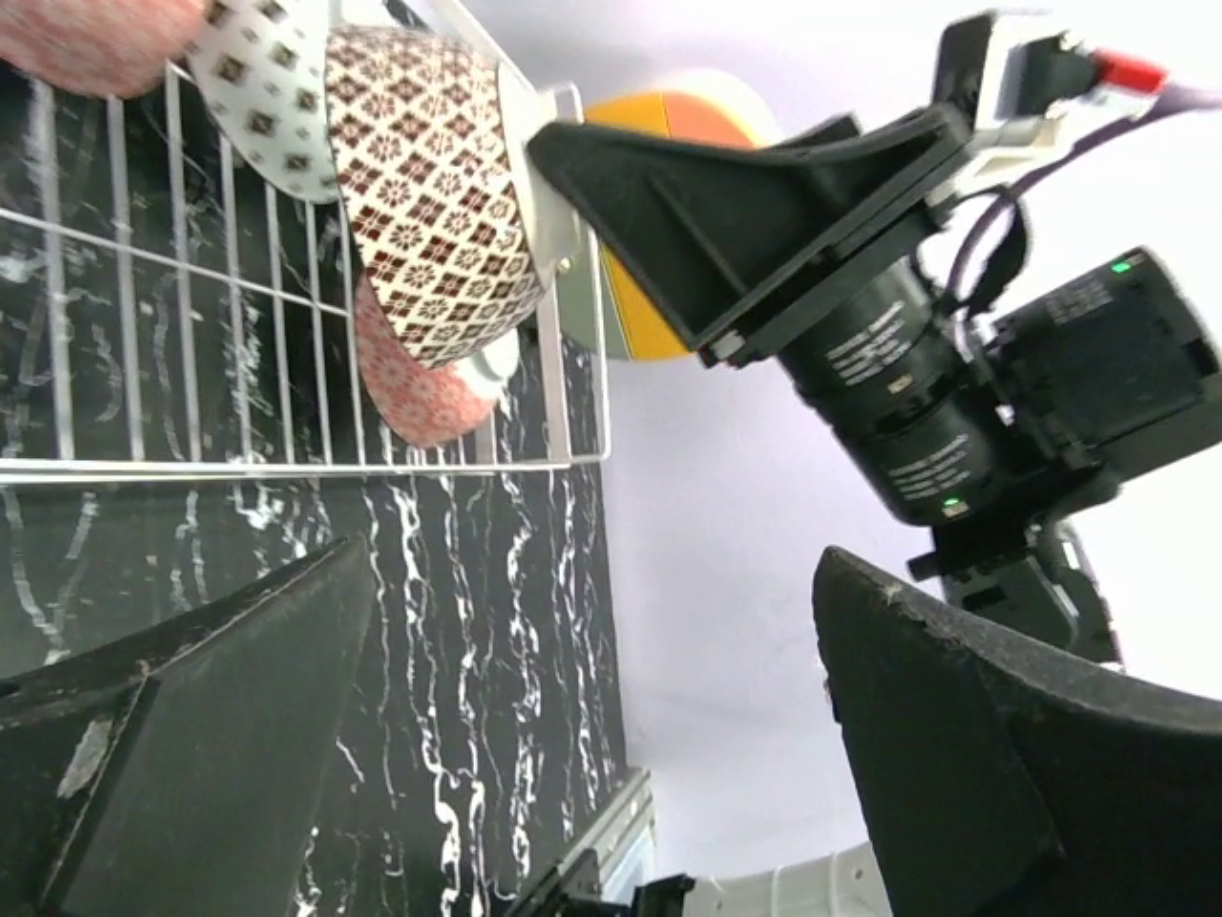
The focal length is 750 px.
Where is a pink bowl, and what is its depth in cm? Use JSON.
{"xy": [430, 405], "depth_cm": 41.1}
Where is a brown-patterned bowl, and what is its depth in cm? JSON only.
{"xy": [430, 123], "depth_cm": 21.4}
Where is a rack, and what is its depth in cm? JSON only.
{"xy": [149, 419], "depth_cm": 32.9}
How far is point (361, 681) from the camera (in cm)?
44.4
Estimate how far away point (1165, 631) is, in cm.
71.5
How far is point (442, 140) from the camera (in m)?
0.215
